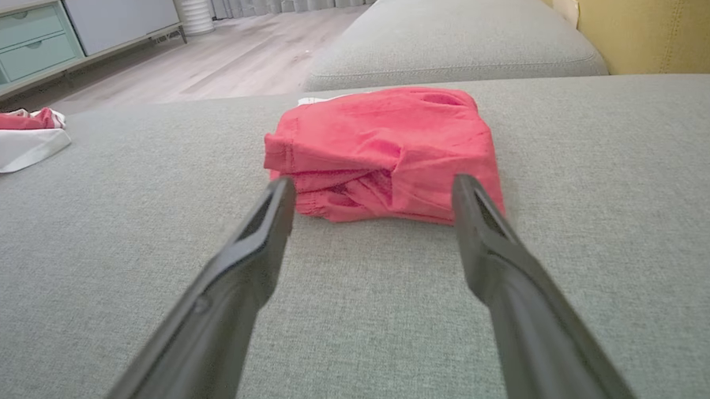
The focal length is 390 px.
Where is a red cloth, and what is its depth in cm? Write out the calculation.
Pixel: (372, 150)
Endpoints: (265, 155), (494, 155)
Size in pixels = 494 - 265 = 229 px
True size: about 14.4 cm
Depth = focal length * true size / size in pixels = 390 * 14.4 / 229 = 24.5 cm
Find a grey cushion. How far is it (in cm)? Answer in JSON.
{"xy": [688, 193], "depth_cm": 24.5}
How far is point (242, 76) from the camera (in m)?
2.046
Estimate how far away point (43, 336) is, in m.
0.223
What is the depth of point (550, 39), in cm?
69.3
